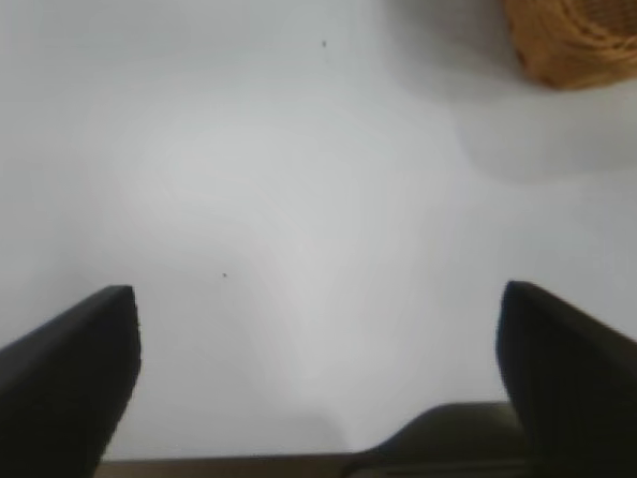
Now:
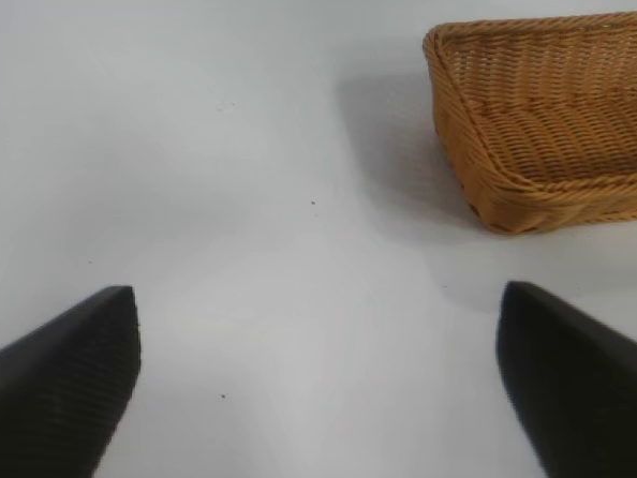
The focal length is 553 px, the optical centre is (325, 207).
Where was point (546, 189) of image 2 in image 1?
[624, 45]
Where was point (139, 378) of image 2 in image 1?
[132, 252]
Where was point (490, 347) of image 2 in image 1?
[520, 224]
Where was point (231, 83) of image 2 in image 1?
out of view
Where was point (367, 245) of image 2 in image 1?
[388, 99]
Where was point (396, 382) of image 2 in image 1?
[412, 261]
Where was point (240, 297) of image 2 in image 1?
[240, 160]
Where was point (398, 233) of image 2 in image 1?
[426, 82]
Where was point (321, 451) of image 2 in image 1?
[329, 333]
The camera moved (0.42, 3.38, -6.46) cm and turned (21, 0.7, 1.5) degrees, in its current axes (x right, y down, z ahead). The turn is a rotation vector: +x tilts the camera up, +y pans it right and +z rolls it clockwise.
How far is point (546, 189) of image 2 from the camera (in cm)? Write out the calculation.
In image 1: (624, 45)
Lens distortion: small
With the camera's turn undone = (624, 45) rotated by (-21, -0.7, -1.5) degrees = (602, 245)
Parallax in x = 602 − 546 = 56 px
Pixels from centre = 602 − 325 = 277 px
Depth = (focal length × move right − pixels from centre × move ahead) ÷ parallax = (553 × 0.42 − 277 × (-6.46)) ÷ 56 = (232.26 − (-1789.42)) ÷ 56 = 2021.68 ÷ 56 = 36.1 cm
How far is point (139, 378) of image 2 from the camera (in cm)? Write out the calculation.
In image 1: (132, 252)
Lens distortion: small
With the camera's turn undone = (132, 252) rotated by (-21, -0.7, -1.5) degrees = (107, 479)
Parallax in y = 479 − 378 = 101 px
Pixels from centre = 479 − 207 = 272 px
Depth = (focal length × move down − pixels from centre × move ahead) ÷ parallax = (553 × 3.38 − 272 × (-6.46)) ÷ 101 = (1869.14 − (-1757.12)) ÷ 101 = 3626.26 ÷ 101 = 35.9 cm
